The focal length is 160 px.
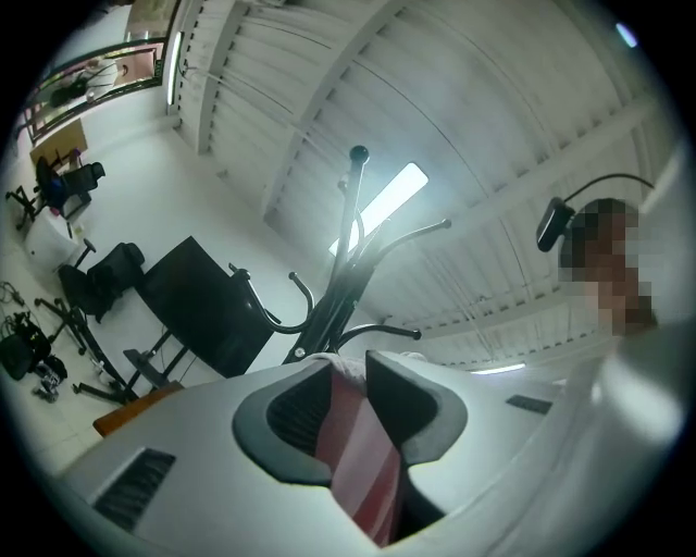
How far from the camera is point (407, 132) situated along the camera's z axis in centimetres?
103.0

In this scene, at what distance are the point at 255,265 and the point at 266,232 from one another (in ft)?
1.861

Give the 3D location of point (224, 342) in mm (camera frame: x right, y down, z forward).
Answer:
(-1025, 542, 1103)

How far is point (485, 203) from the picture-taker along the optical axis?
42.36 inches

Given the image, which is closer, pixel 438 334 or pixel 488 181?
pixel 488 181

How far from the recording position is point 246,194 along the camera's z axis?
6.950 feet

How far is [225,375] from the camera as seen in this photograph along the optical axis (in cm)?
101.6

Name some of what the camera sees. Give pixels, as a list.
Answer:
- cloth [355, 456]

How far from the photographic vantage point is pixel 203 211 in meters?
1.665

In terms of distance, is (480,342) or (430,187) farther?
(480,342)

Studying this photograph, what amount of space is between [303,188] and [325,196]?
30.5 cm

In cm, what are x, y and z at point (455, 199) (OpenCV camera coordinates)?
(93.5, -68.0, 123.2)

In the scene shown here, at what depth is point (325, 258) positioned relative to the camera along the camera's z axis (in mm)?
2463

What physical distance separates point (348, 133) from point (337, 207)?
78.1 cm

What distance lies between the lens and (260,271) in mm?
1896

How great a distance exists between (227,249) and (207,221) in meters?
0.514

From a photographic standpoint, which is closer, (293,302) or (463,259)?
(463,259)

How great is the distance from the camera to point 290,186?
182.7cm
